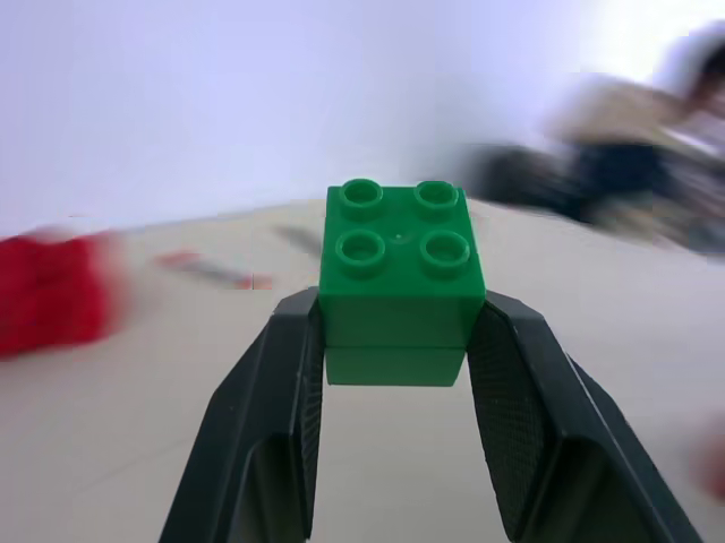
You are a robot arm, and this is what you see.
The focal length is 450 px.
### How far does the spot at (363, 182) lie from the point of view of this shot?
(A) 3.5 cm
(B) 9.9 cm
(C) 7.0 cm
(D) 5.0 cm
(B) 9.9 cm

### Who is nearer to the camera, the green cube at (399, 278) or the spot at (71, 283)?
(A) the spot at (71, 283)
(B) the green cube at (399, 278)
(B) the green cube at (399, 278)

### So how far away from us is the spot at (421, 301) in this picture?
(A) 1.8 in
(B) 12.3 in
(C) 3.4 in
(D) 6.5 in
(C) 3.4 in

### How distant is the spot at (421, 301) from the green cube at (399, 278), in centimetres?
0.6 cm

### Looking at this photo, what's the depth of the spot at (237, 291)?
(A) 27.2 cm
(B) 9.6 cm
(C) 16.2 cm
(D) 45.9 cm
(D) 45.9 cm

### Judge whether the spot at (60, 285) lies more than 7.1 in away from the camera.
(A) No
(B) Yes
(B) Yes

